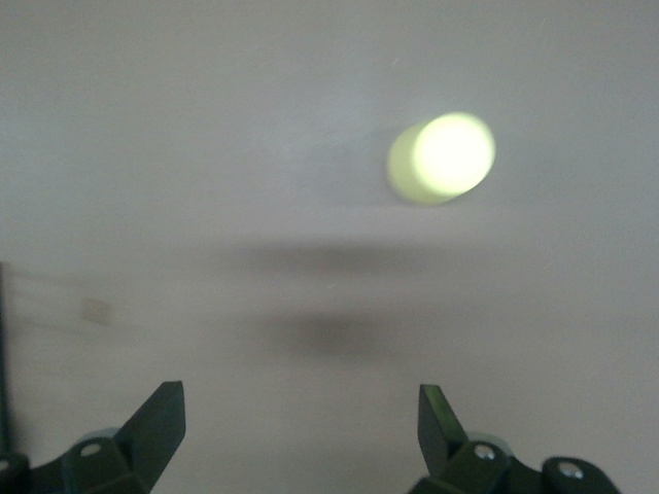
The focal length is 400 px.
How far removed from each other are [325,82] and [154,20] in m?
0.164

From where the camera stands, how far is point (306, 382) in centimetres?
39.6

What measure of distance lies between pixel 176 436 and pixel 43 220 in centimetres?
34.2

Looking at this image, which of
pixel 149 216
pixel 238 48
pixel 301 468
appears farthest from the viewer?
pixel 301 468

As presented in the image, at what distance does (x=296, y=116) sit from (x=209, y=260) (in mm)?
158

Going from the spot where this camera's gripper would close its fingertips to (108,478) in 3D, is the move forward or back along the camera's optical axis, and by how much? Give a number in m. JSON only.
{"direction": "back", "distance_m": 0.068}

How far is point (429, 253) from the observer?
0.374 metres

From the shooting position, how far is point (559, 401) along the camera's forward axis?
1.273 ft

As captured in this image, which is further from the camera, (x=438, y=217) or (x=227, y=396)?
(x=227, y=396)

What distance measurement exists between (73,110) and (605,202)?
49.9 centimetres

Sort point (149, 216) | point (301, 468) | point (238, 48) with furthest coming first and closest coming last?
point (301, 468)
point (149, 216)
point (238, 48)

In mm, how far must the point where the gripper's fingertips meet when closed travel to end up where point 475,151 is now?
208

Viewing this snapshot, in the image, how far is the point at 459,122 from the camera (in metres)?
0.280

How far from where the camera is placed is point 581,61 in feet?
1.138

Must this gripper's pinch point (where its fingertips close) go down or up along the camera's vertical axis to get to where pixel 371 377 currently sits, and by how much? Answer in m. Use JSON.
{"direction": "down", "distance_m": 0.067}

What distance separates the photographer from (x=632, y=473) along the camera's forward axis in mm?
395

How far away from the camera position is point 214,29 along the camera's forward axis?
0.354m

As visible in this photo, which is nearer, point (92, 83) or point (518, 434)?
point (92, 83)

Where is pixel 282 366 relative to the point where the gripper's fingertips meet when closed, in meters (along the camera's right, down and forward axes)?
(-0.038, 0.057, 0.230)

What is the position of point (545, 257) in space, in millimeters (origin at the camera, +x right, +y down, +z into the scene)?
(199, 9, 370)

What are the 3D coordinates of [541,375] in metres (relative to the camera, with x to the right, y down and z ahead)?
(0.204, 0.123, 0.385)

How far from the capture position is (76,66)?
0.362 meters

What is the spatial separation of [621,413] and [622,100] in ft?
0.974

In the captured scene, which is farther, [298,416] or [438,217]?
[298,416]

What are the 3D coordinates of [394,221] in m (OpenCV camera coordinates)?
(0.058, -0.025, 0.371)

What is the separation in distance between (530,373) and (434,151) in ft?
0.812

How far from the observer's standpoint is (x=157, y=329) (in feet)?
1.293
